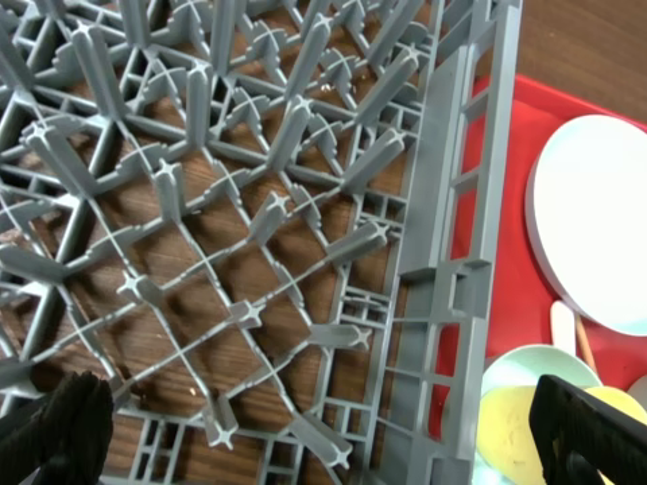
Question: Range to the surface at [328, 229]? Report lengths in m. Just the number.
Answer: 0.304

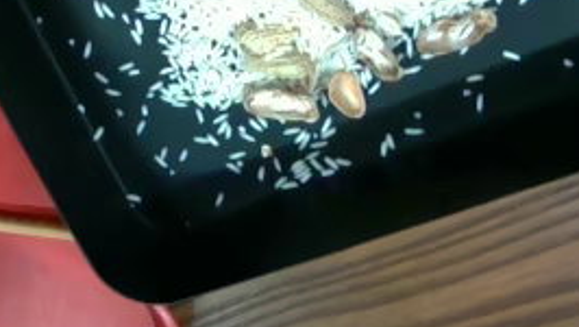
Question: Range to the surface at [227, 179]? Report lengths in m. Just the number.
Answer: 0.292

